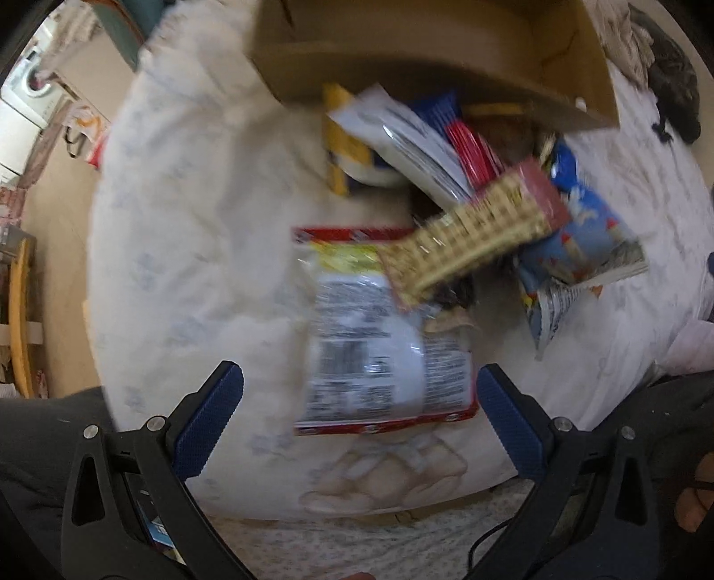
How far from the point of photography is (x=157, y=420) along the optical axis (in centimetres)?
6.2

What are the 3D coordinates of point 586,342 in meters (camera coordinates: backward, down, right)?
(-0.171, 0.048, 0.194)

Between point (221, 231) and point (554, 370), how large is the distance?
0.872 ft

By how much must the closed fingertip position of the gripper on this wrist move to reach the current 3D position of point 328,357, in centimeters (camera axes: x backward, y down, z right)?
(-3.1, 0.8, -1.8)

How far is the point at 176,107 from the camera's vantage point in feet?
0.597

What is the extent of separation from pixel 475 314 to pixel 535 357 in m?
0.061

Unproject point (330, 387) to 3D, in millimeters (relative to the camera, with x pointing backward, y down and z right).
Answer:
(-158, 62, -17)

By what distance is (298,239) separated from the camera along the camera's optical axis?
174 mm

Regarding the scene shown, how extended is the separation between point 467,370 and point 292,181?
0.573 feet

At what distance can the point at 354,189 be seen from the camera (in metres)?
0.179

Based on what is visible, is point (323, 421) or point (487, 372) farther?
point (323, 421)

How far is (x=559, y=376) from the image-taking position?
0.166 meters

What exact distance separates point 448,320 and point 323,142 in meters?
0.155

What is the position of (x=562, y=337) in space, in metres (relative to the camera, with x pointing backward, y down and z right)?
(-0.172, 0.041, 0.162)

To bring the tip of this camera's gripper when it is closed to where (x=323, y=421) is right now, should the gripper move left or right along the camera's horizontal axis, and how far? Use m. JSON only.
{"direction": "left", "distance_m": 0.021}

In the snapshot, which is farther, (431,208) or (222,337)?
(431,208)

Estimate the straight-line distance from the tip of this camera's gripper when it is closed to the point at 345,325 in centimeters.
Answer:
3.8

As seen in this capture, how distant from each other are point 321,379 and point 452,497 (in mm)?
137

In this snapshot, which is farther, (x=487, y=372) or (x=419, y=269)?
(x=419, y=269)

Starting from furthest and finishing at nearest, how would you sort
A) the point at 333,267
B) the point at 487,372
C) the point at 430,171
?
the point at 333,267 → the point at 430,171 → the point at 487,372

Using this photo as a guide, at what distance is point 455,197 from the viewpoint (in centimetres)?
13.2

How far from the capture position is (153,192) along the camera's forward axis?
170 mm

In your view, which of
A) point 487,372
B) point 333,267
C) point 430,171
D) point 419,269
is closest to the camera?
point 487,372

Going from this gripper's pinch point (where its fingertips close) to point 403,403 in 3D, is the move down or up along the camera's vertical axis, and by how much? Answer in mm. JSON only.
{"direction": "down", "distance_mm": 38}

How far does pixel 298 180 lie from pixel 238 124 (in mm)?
81

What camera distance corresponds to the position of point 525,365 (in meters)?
0.167

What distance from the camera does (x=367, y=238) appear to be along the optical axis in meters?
0.176
